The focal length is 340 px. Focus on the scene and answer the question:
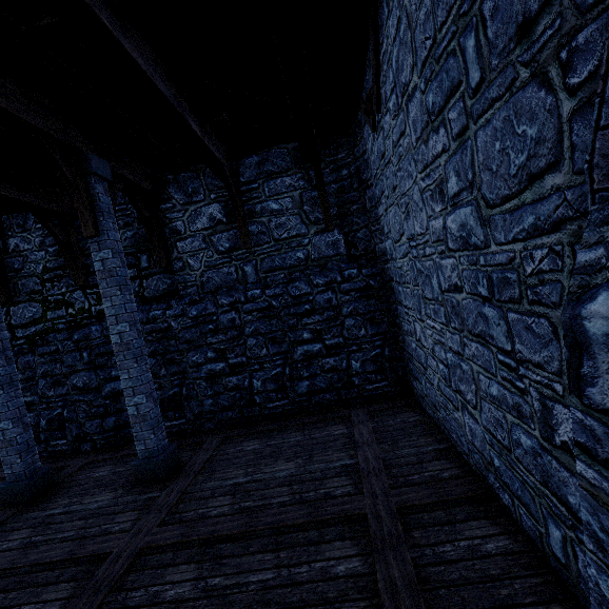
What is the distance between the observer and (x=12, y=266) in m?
8.48

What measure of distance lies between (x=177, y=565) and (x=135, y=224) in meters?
7.13

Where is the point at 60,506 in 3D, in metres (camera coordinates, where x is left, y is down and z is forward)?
(3.93, 3.26, 5.41)

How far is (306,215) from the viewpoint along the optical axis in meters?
7.75

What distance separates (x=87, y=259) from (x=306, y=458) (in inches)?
277

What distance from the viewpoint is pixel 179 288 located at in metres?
8.04

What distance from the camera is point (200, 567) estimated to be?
11.1ft

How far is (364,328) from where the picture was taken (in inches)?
288

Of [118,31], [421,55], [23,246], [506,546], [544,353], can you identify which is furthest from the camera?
[23,246]

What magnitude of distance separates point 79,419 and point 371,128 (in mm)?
8830

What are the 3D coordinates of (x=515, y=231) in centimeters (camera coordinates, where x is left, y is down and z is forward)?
(-140, -48, 223)

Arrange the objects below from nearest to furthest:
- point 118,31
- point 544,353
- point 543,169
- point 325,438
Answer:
point 543,169
point 544,353
point 118,31
point 325,438

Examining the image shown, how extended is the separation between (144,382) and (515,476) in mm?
5345

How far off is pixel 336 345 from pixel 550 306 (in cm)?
549

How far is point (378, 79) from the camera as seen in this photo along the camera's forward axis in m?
4.86

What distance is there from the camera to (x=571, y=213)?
5.62 feet

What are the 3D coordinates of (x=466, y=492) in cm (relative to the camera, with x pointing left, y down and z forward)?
(-177, 207, 360)

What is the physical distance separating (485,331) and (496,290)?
0.51 meters

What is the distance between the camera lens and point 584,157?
157 cm

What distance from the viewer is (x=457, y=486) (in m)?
3.74

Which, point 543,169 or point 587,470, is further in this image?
point 543,169

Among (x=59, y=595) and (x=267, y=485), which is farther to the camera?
(x=267, y=485)

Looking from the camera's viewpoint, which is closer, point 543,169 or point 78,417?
point 543,169
